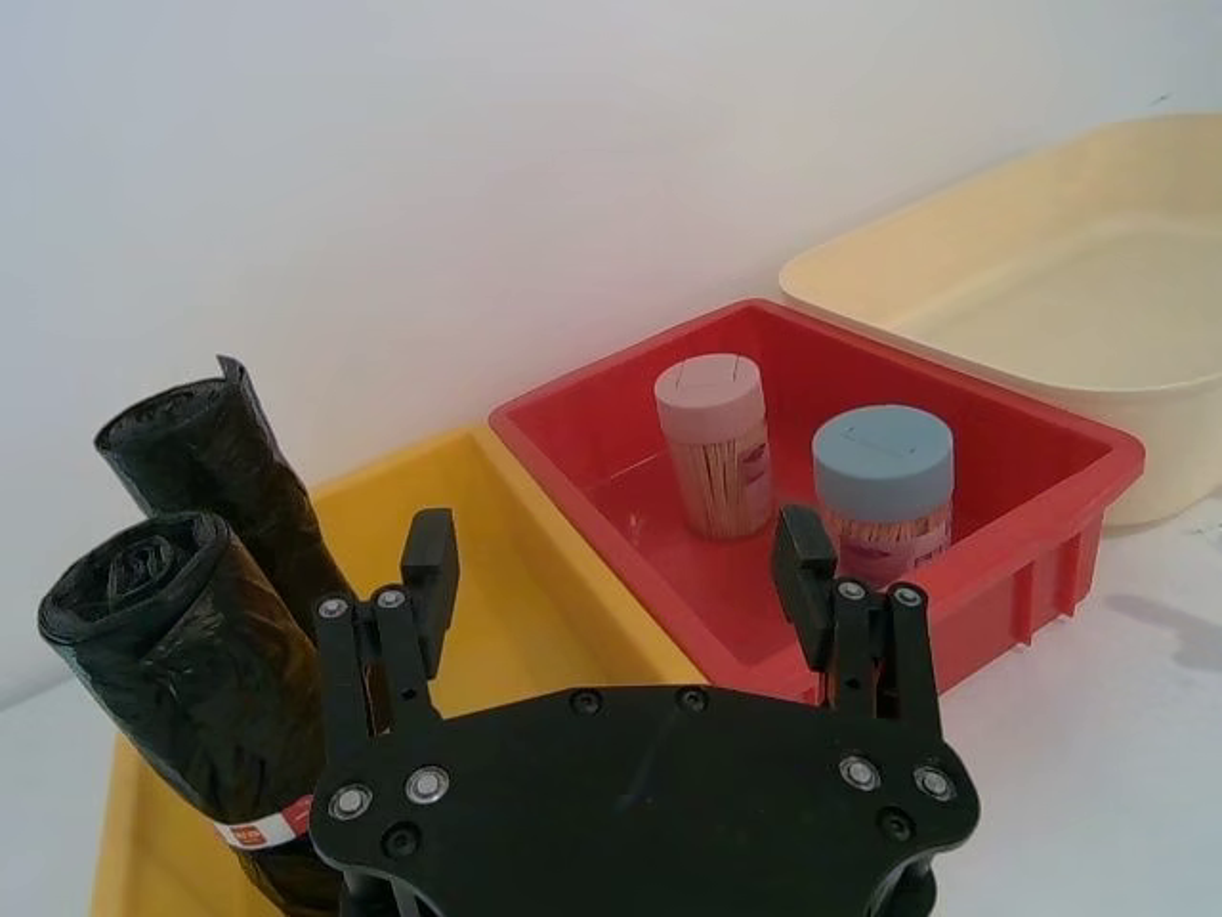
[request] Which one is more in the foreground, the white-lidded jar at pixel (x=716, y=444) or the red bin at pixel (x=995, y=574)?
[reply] red bin
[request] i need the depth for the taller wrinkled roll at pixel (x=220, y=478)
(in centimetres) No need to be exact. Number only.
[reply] 25
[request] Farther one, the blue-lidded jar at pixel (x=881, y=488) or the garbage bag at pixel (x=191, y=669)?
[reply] blue-lidded jar
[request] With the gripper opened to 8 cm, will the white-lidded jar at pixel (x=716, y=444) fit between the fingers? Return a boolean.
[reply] True
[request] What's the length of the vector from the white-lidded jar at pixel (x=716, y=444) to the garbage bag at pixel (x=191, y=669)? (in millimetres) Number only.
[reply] 237
